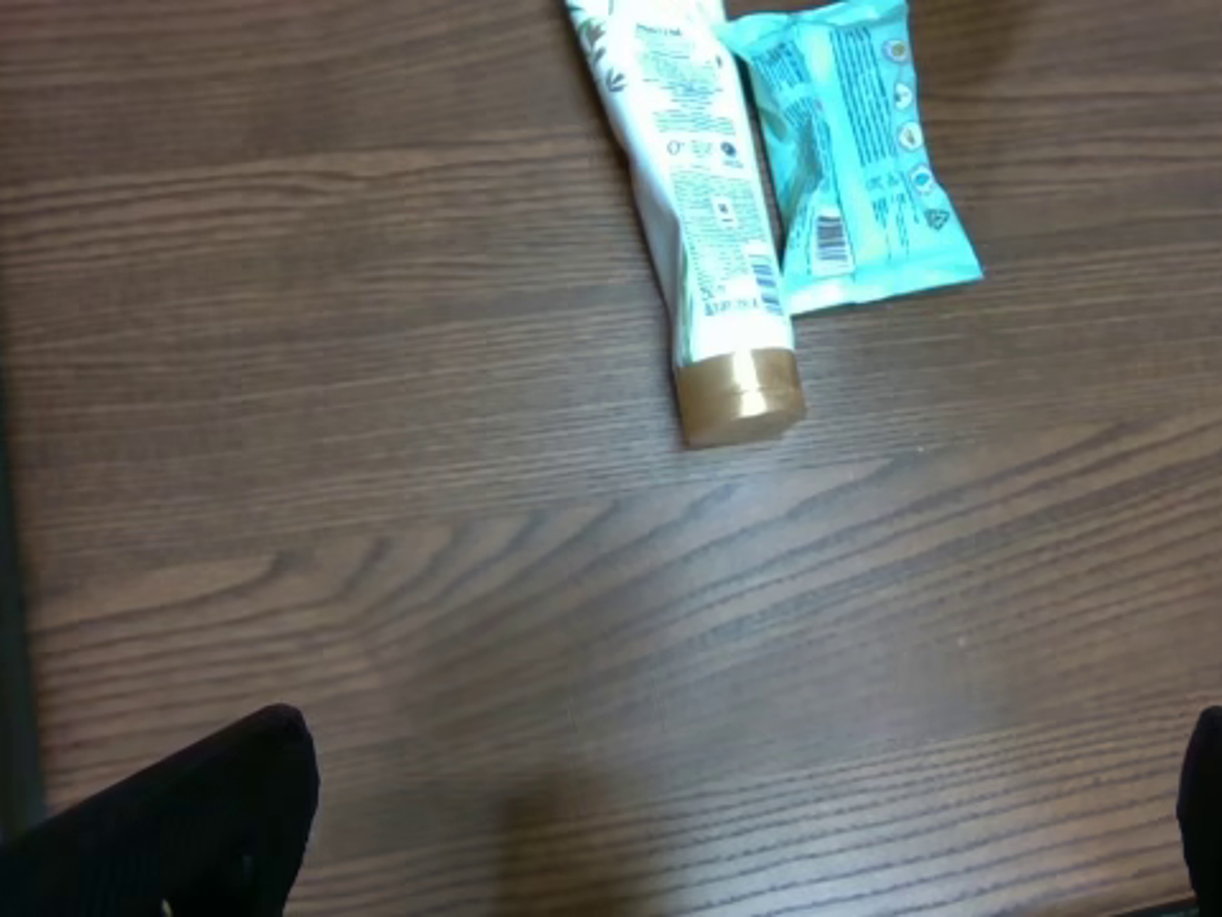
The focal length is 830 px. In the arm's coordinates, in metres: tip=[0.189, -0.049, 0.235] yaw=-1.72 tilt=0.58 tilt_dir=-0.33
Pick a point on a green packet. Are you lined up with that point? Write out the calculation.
Green packet: pixel (879, 245)
Where the gripper would land: (659, 612)
Error right in the picture ~ 0.086 m
Error up in the picture ~ 0.150 m
Picture right, in the arm's axes = (cos(yaw), sin(yaw)) = (cos(-1.72), sin(-1.72)) = (-0.149, -0.989)
Picture up, in the arm's axes = (-sin(yaw), cos(yaw)) = (0.989, -0.149)
Move = error right * picture right + error up * picture up = 0.086 * (-0.149, -0.989) + 0.150 * (0.989, -0.149) = (0.136, -0.107) m
New position = tip + move = (0.189, -0.049) + (0.136, -0.107) = (0.325, -0.156) m
Length of the move = sqrt(0.136**2 + (-0.107)**2) = 0.173 m
Lined up (within 0.02 m)? 0.173 >= 0.02, so no
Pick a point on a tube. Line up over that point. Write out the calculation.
Tube: pixel (660, 59)
Where the gripper would land: (659, 612)
Error right in the picture ~ -0.006 m
Error up in the picture ~ 0.221 m
Picture right, in the arm's axes = (cos(yaw), sin(yaw)) = (cos(-1.72), sin(-1.72)) = (-0.149, -0.989)
Picture up, in the arm's axes = (-sin(yaw), cos(yaw)) = (0.989, -0.149)
Move = error right * picture right + error up * picture up = -0.006 * (-0.149, -0.989) + 0.221 * (0.989, -0.149) = (0.219, -0.027) m
New position = tip + move = (0.189, -0.049) + (0.219, -0.027) = (0.408, -0.076) m
Length of the move = sqrt(0.219**2 + (-0.027)**2) = 0.221 m
Lined up before the move (within 0.02 m)? 0.221 >= 0.02, so no
